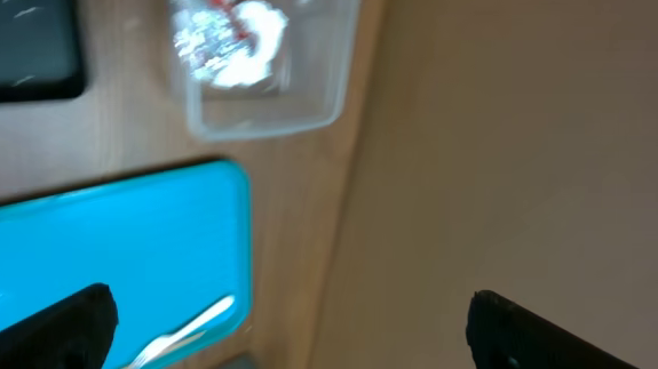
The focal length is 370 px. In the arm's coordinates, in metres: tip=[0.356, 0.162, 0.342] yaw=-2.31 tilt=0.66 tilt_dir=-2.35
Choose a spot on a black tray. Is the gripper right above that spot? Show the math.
Black tray: at (18, 64)
Where the gripper would land: (59, 70)
Gap right in the image ≈ -0.030 m
Gap up in the image ≈ 0.009 m
Image right, in the arm's axes = (cos(yaw), sin(yaw)) = (cos(-2.31), sin(-2.31)) = (-0.674, -0.739)
Image up, in the arm's axes = (-sin(yaw), cos(yaw)) = (0.739, -0.674)
Move = gap right * image right + gap up * image up = -0.030 * (-0.674, -0.739) + 0.009 * (0.739, -0.674) = (0.027, 0.016) m
New position = tip + move = (0.356, 0.162) + (0.027, 0.016) = (0.383, 0.178) m
Distance to move = sqrt(0.027^2 + 0.016^2) = 0.031 m
Lined up (within 0.02 m)? 0.031 >= 0.02, so no
